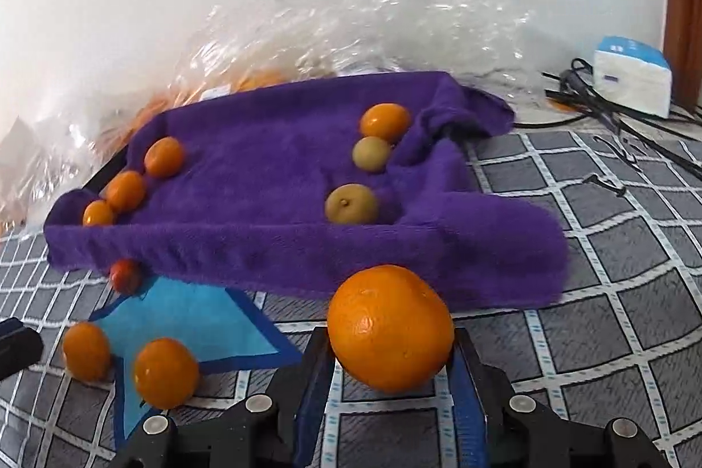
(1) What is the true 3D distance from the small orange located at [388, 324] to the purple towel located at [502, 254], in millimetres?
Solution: 64
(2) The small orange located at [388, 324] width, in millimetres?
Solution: 36
